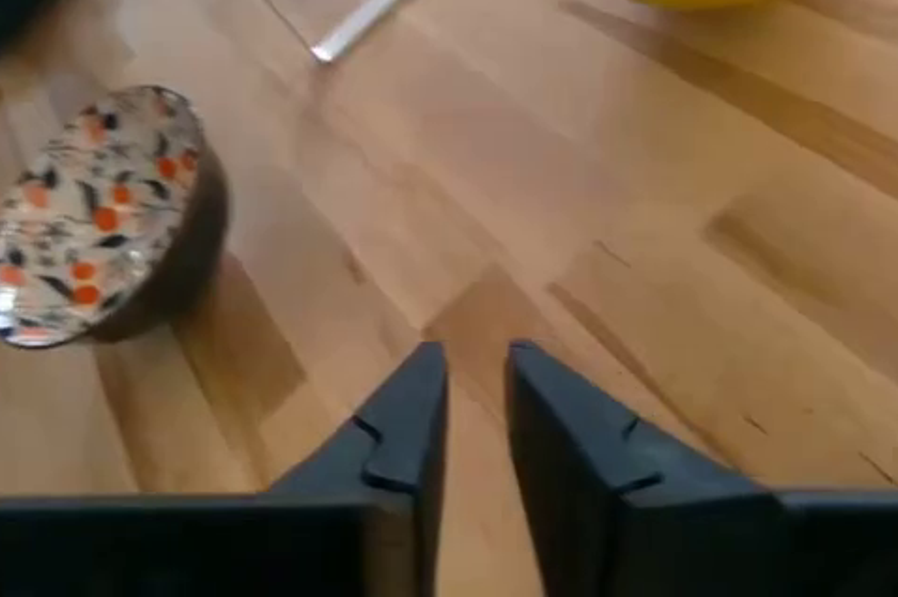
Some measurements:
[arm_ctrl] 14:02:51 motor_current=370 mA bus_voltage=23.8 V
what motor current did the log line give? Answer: 370 mA
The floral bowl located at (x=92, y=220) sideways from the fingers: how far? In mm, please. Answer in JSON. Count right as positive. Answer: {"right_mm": -172}
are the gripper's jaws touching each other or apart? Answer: apart, with a gap between them
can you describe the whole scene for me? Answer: a dark two-jawed gripper reaches in from the bottom over a light wooden surface with some darker streaks. on the left is a bowl with a dark outside and a pale inside patterned with orange dots and dark leaves. along the top edge there are bits of a shiny silver object, something yellow and something dark, all partly cut off.
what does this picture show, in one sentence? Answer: a robot gripper's view of a wooden surface with a patterned bowl on the left and a few partly visible objects along the top.
